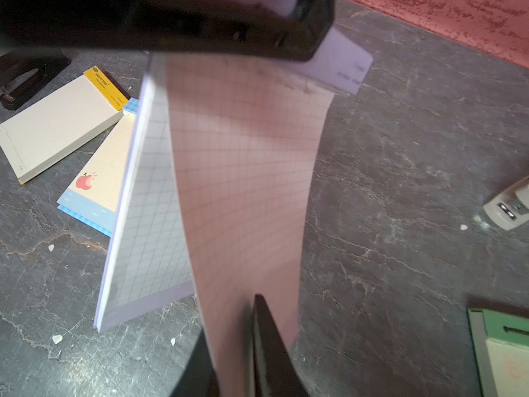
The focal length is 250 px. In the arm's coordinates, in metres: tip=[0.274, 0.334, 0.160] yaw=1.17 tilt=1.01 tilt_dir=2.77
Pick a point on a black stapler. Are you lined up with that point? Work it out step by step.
Black stapler: at (14, 64)
Where the gripper would land, going straight down: (236, 312)
Error right in the image ≈ -0.290 m
Error up in the image ≈ 0.265 m
Image right, in the arm's axes = (cos(yaw), sin(yaw)) = (cos(1.17), sin(1.17)) = (0.390, 0.921)
Image up, in the arm's axes = (-sin(yaw), cos(yaw)) = (-0.921, 0.390)
Move = error right × image right + error up × image up = -0.290 × (0.390, 0.921) + 0.265 × (-0.921, 0.390) = (-0.357, -0.164) m
New position = tip + move = (0.274, 0.334) + (-0.357, -0.164) = (-0.083, 0.170) m
Distance to move = √((-0.357)² + (-0.164)²) = 0.393 m
Lined up (within 0.02 m)? 0.393 ≥ 0.02, so no
